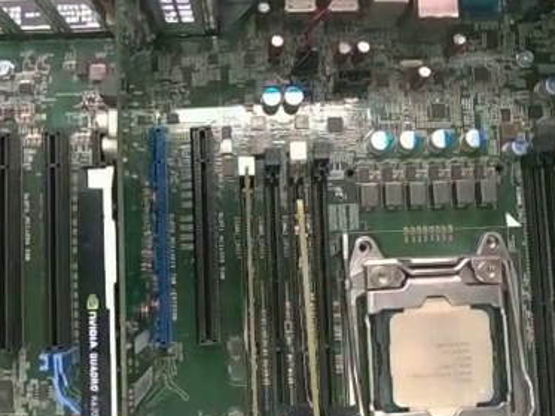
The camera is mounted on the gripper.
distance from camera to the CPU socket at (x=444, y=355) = 0.24 m
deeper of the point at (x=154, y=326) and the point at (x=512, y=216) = the point at (x=512, y=216)
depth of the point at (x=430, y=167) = 0.26 m
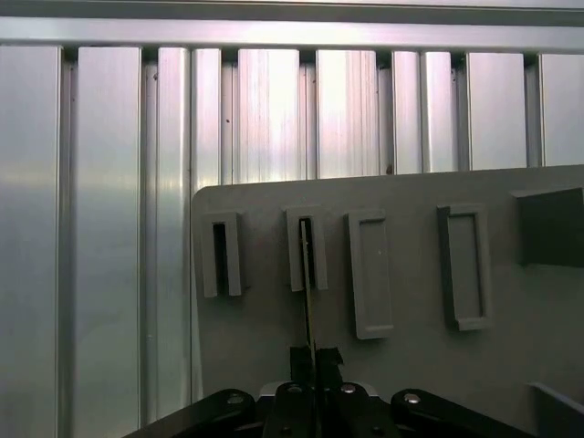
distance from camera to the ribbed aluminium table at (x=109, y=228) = 0.18 m
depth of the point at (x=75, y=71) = 0.18 m
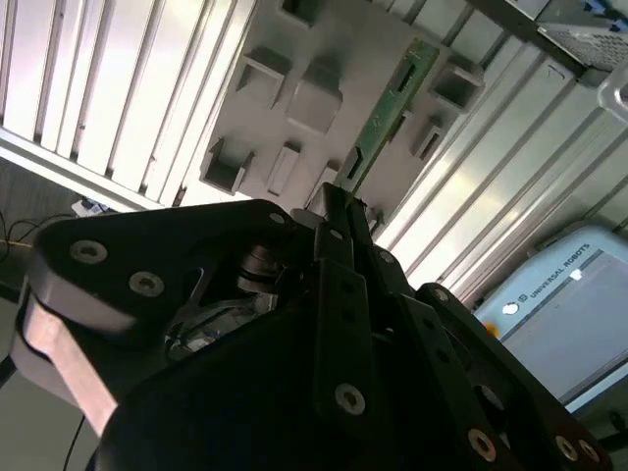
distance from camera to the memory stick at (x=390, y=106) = 0.16 m
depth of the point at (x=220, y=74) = 0.37 m
